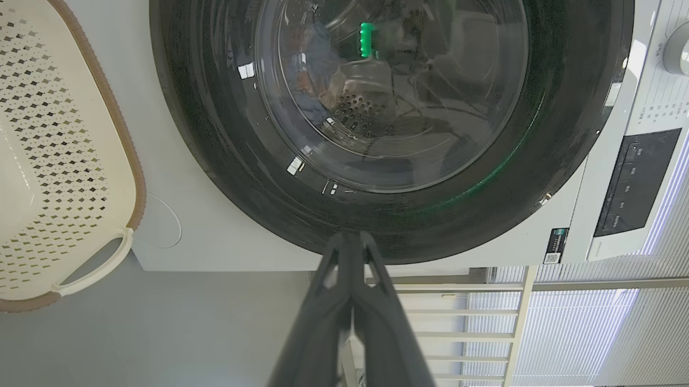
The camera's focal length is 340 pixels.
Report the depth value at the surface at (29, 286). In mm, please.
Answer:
323 millimetres
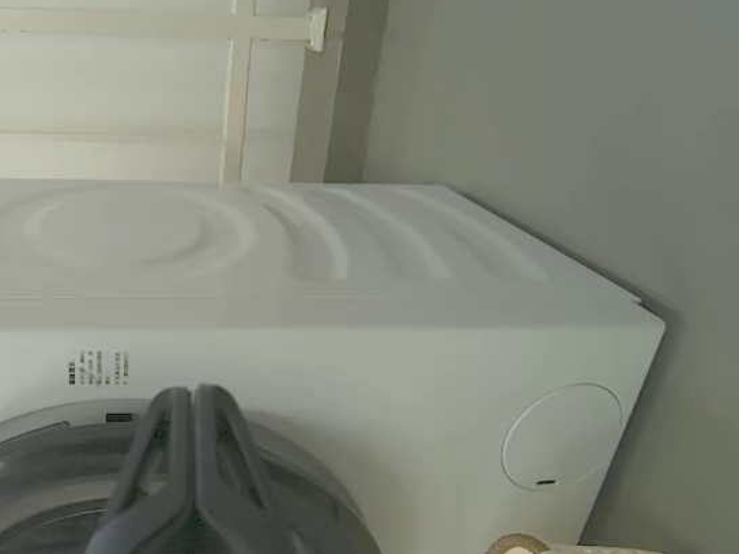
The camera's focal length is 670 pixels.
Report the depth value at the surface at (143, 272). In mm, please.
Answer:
491 millimetres
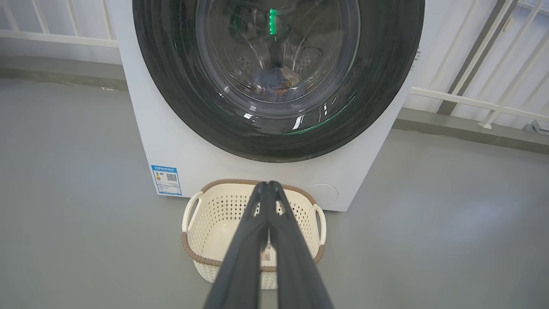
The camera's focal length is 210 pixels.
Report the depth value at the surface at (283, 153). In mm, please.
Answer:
461 millimetres
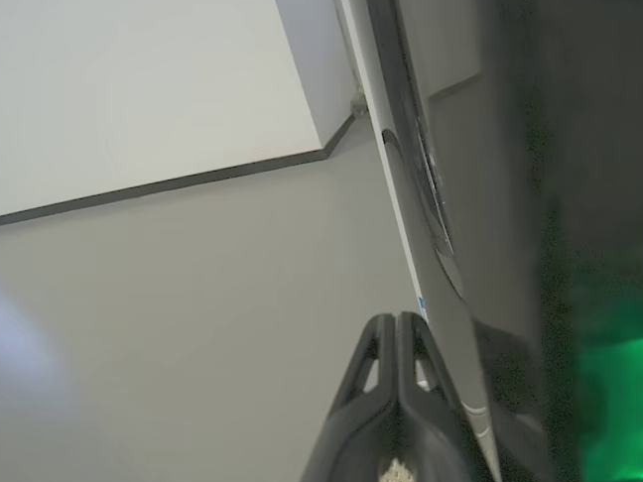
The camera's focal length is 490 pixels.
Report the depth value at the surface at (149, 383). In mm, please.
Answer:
845 millimetres
